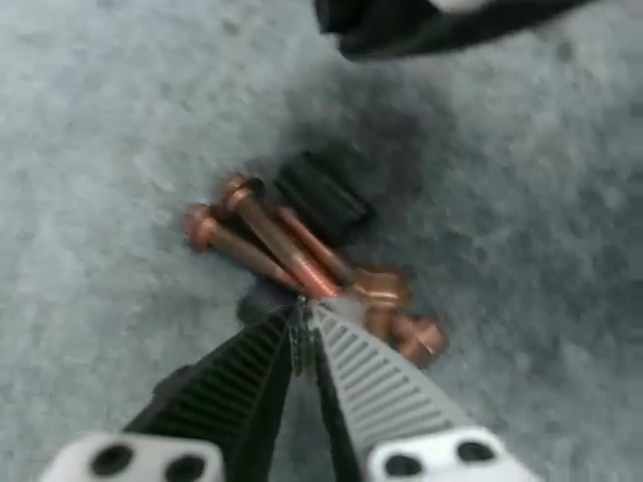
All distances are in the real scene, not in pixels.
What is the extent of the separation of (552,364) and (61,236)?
20.8 centimetres

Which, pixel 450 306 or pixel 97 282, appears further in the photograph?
pixel 97 282

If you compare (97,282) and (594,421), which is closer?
(594,421)

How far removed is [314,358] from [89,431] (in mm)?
133

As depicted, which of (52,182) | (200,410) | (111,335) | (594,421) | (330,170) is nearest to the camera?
(200,410)

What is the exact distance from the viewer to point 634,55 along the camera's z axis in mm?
127

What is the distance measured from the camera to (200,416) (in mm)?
88

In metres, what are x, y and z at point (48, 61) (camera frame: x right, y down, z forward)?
(-0.140, -0.093, 0.234)

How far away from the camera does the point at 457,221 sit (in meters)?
0.141

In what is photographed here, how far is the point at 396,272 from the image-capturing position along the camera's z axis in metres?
0.129

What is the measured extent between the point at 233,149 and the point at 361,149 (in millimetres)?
53

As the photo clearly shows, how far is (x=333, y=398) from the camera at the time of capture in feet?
0.314

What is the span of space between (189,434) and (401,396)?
0.042m

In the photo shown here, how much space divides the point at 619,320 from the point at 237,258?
0.390 ft

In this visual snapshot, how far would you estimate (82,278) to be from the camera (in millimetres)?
204

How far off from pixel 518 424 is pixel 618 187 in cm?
7.1

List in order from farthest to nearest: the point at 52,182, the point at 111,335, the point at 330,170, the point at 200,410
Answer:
the point at 52,182 > the point at 111,335 > the point at 330,170 > the point at 200,410

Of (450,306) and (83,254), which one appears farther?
(83,254)

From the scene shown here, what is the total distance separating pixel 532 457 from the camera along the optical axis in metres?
0.125

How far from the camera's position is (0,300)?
22.6 cm

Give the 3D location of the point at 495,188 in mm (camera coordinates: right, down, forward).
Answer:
(53, -16, 138)

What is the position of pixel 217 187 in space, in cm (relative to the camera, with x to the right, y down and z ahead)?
(-4.1, -2.1, 17.8)

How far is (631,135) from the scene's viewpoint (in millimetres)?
125
